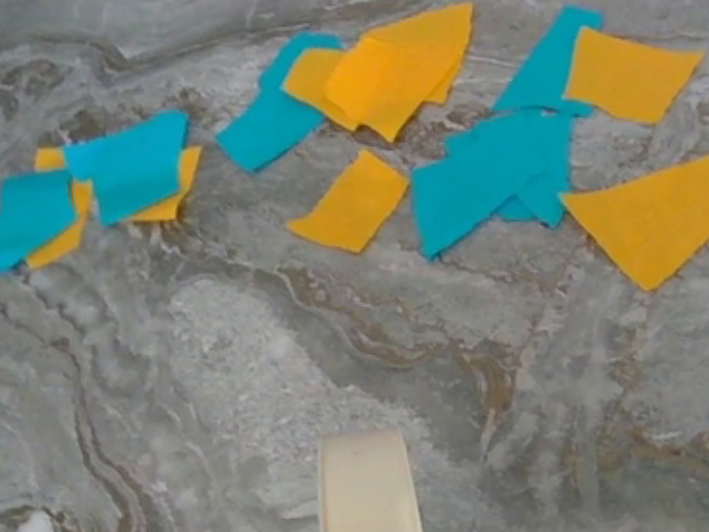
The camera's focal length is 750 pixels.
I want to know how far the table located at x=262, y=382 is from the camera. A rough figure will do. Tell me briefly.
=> About 320 millimeters.
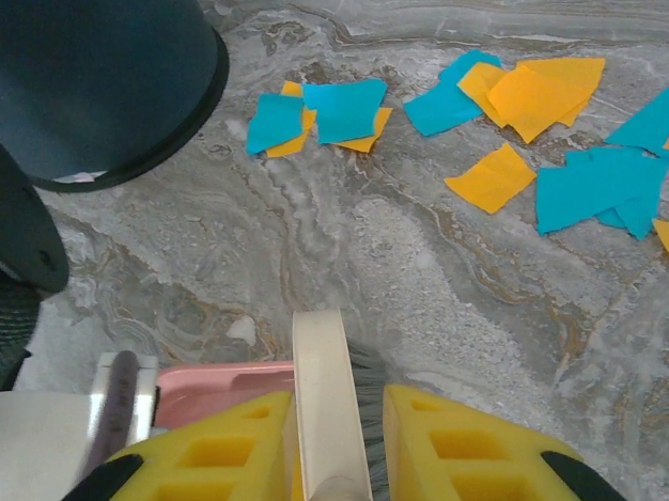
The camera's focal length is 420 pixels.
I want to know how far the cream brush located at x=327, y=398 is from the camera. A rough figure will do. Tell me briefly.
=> About 103 millimeters.
